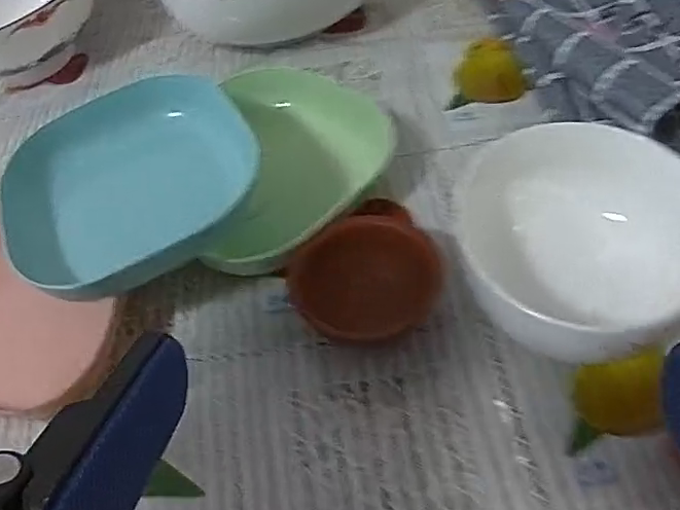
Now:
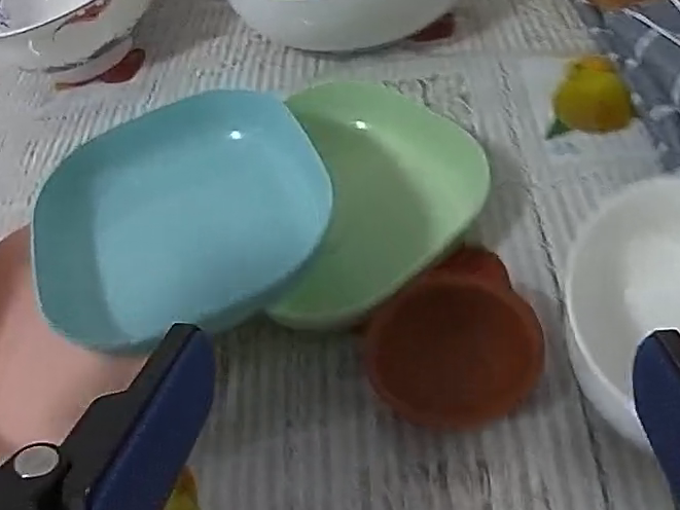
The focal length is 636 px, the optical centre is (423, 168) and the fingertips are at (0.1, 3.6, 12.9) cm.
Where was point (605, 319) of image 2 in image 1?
[497, 249]
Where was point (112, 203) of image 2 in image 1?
[67, 177]
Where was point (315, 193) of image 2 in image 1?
[243, 159]
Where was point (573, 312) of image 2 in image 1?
[468, 244]
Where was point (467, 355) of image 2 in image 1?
[379, 287]
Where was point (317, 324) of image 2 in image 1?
[246, 267]
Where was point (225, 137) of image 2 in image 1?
[165, 117]
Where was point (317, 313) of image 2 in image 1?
[245, 257]
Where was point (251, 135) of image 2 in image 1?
[187, 114]
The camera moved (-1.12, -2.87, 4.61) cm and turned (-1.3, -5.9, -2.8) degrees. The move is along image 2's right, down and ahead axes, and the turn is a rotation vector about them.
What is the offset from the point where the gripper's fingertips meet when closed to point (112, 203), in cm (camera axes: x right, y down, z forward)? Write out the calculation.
Same point in image 1: (67, 177)
Lens distortion: noticeable, but triangulation still works here
Corrected for the turn = (67, 177) rotated by (1.3, 5.9, 2.8) degrees = (149, 147)
Shift in y = 147 − 203 = -56 px
Pixels from centre = 147 − 168 = -21 px
Depth = (focal length × move down − pixels from centre × move ahead) / shift = (636 × (-2.87) − (-21) × 4.61) / (-56) = (-1825.32 − (-96.81)) / (-56) = -1728.51 / (-56) = 30.9 cm
Right of the camera ≈ -16.5 cm
Down from the camera ≈ 1.8 cm
From the fingertips = (right, down, depth) − fingertips = (-16.5, 1.8, 30.9) − (0.1, 3.6, 12.9) = (-16.6, -1.8, 18.0) cm
Between the fingers? no
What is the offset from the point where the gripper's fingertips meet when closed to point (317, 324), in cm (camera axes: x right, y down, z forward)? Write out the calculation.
Same point in image 1: (246, 267)
Lens distortion: small
Corrected for the turn = (246, 267) rotated by (1.3, 5.9, 2.8) degrees = (311, 243)
Shift in y = 243 − 324 = -81 px
Pixels from centre = 243 − 168 = 75 px
Depth = (focal length × move down − pixels from centre × move ahead) / shift = (636 × (-2.87) − 75 × 4.61) / (-81) = (-1825.32 − 345.75) / (-81) = -2171.07 / (-81) = 26.8 cm
Right of the camera ≈ -4.6 cm
Down from the camera ≈ 6.8 cm
From the fingertips = (right, down, depth) − fingertips = (-4.6, 6.8, 26.8) − (0.1, 3.6, 12.9) = (-4.7, 3.2, 13.9) cm
Between the fingers? no
